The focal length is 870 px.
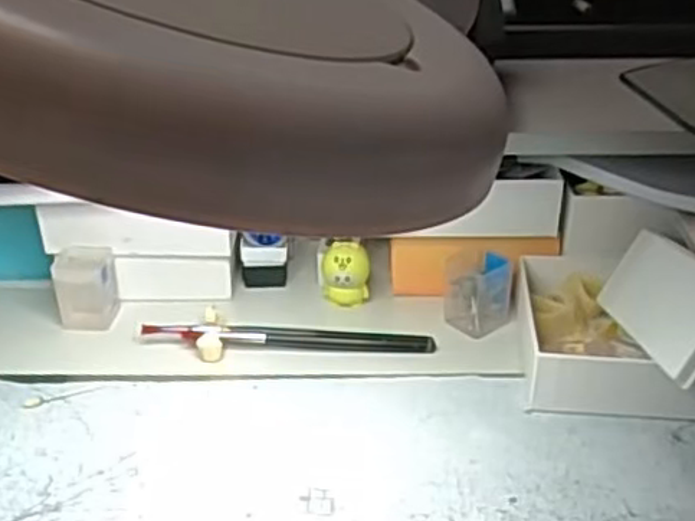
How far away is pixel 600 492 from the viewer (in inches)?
17.95

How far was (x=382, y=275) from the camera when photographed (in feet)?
2.063

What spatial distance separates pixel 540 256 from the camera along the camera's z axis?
60.9 cm

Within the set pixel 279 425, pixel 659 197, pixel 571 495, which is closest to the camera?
pixel 571 495

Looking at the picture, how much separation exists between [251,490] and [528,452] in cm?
15.5

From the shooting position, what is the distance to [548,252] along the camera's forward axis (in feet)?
2.015

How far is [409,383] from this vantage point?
1.782 ft

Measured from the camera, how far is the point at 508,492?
45.8 cm

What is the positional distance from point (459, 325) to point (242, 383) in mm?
156

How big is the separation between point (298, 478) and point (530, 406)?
0.478 feet

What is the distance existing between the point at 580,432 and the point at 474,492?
0.271ft

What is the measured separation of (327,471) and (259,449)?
0.140ft

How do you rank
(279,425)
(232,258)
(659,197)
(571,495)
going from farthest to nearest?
(232,258)
(659,197)
(279,425)
(571,495)

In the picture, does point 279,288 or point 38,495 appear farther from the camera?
point 279,288

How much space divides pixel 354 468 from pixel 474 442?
0.233 feet

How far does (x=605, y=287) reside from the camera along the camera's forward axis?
0.581 m

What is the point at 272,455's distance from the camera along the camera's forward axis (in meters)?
0.486

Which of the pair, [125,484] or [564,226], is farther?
[564,226]

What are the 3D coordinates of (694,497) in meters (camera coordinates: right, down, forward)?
(0.182, 0.124, 0.454)

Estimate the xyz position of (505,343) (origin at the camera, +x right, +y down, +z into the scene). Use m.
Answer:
(0.105, 0.055, 0.579)

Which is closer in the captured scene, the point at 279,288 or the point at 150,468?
the point at 150,468

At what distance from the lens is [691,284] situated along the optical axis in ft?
1.569

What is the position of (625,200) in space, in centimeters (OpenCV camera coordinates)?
(18.6, -4.0, 58.4)
